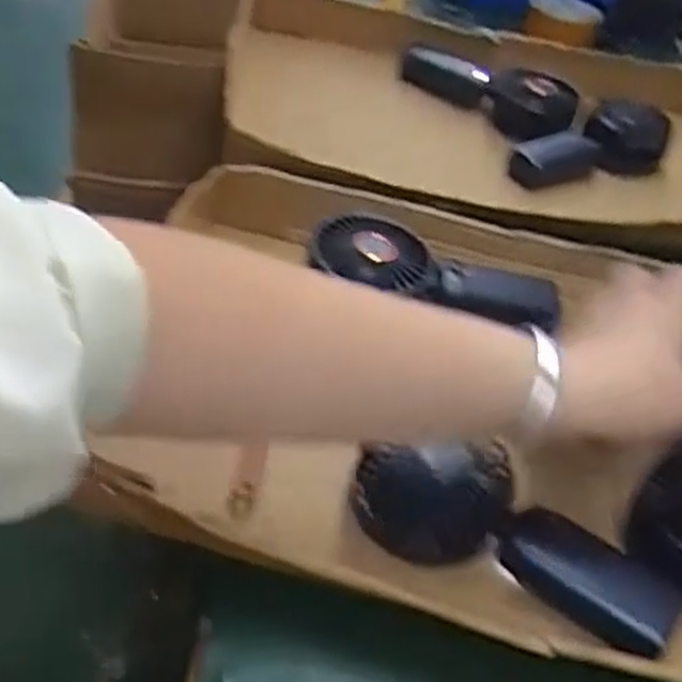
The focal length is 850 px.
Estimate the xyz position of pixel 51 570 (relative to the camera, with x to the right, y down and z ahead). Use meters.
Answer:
(-0.400, 0.317, 1.174)

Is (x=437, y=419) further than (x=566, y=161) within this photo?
No

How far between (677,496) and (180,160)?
663 millimetres

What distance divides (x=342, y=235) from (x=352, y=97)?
311 mm

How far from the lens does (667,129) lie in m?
0.816

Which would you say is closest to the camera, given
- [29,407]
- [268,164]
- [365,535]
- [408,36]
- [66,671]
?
[29,407]

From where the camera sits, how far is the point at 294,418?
40.9 cm

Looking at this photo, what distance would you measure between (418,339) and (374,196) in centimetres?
25.7

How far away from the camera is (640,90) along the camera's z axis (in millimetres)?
897

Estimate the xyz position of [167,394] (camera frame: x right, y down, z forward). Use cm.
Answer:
(-8.0, 2.5, 39.2)

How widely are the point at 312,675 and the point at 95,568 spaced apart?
2.848ft

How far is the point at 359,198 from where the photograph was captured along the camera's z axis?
0.626 metres

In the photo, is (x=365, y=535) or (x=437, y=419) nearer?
(x=437, y=419)

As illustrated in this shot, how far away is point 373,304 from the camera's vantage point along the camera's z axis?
38.9 centimetres

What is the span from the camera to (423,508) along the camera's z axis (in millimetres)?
466

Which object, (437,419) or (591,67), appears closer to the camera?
(437,419)

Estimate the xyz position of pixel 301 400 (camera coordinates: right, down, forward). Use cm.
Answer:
(-1.9, 2.8, 40.5)

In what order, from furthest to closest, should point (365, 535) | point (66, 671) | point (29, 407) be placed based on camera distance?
1. point (66, 671)
2. point (365, 535)
3. point (29, 407)

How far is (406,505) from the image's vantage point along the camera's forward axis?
0.467m

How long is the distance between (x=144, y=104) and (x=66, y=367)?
2.143ft

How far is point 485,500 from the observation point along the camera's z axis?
46.3 cm

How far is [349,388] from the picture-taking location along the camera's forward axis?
40.4 centimetres

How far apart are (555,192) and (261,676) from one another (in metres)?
0.548
